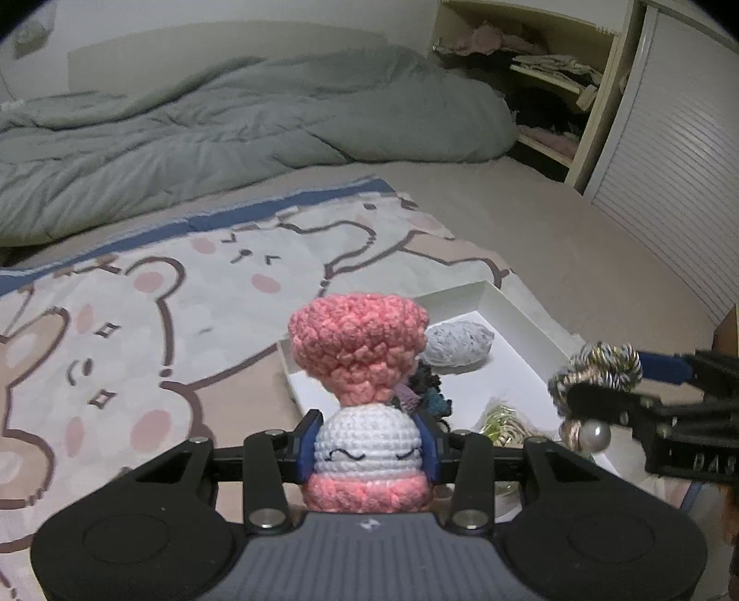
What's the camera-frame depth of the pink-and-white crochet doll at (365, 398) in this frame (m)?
0.129 meters

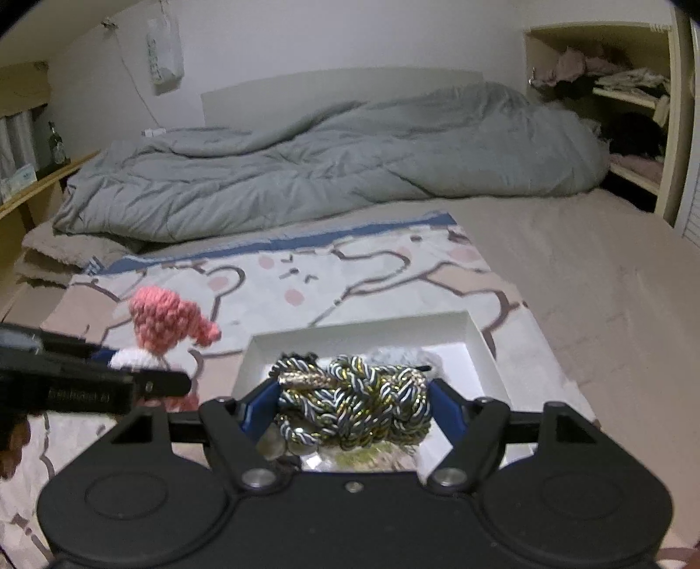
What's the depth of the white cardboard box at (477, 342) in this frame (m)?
0.343 meters

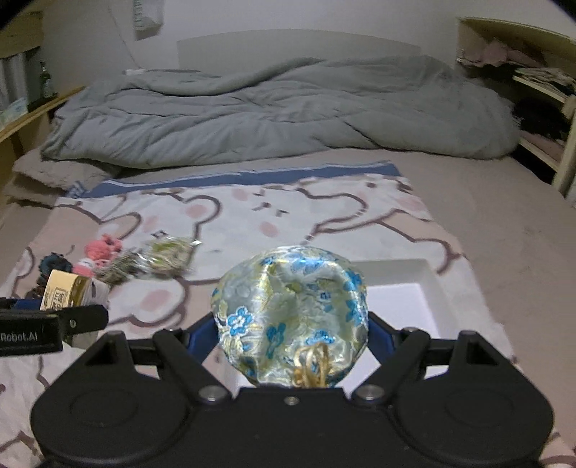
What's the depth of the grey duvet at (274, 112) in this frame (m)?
0.753 meters

